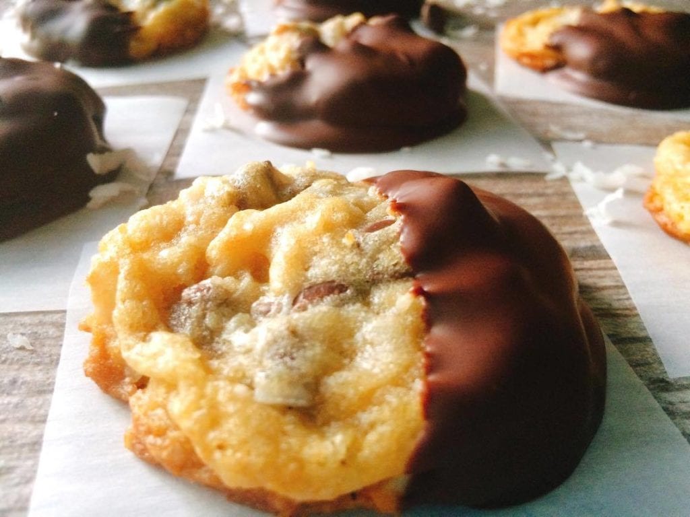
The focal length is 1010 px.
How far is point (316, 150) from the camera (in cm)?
24.3
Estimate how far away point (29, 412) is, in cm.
17.7
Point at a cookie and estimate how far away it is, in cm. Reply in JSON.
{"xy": [349, 86], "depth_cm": 24.1}
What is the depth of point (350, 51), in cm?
24.8
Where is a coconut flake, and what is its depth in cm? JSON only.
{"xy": [109, 193], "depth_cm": 22.6}
